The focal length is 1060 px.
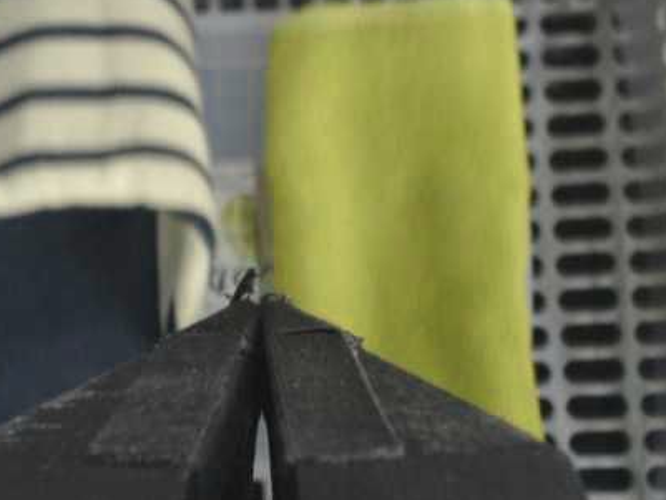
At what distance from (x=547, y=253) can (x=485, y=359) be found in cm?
12.4

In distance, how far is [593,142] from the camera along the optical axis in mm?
448

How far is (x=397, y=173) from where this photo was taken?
1.111 ft

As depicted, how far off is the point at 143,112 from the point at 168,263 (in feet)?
0.151

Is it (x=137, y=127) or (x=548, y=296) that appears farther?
(x=548, y=296)

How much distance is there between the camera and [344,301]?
0.329 meters

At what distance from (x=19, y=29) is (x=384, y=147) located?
11.8cm

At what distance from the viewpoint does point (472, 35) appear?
1.105ft

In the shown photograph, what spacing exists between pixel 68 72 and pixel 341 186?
3.58 inches

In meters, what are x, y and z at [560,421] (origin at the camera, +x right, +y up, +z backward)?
(0.093, -0.070, -0.433)

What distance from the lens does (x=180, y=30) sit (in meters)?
0.336

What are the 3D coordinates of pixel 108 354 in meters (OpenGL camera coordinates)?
(-0.067, -0.031, -0.313)

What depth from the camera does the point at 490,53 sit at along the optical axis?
1.109 feet

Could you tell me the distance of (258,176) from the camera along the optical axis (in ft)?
1.172

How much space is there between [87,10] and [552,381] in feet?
0.780

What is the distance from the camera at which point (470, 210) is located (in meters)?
0.335

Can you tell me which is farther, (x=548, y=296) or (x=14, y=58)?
(x=548, y=296)

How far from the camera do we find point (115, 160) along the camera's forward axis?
0.302m

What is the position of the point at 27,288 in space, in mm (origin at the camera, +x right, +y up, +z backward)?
(-91, -11, -312)

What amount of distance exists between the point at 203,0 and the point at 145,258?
0.134 m
